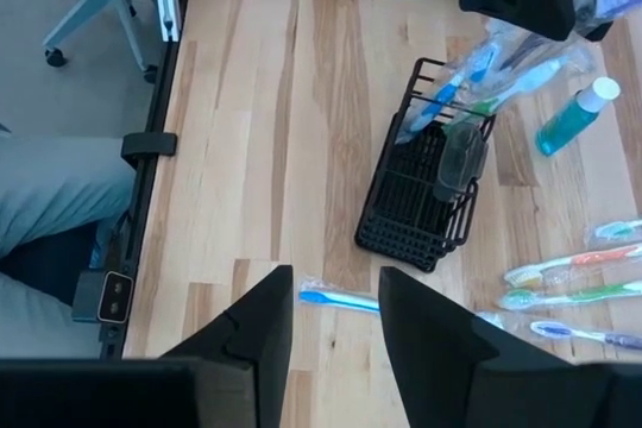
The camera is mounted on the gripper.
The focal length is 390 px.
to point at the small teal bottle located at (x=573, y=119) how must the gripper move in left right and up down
right: 24.2 cm; up: 1.5 cm
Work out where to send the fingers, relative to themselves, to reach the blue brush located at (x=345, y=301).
right: 3.3 cm; down: 14.9 cm; forward: 21.8 cm
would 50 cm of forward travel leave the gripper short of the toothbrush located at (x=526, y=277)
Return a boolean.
false
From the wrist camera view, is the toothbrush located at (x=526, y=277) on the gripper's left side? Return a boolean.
false
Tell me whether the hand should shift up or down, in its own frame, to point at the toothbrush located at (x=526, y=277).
down
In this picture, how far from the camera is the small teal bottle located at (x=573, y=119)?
about 35.3 cm
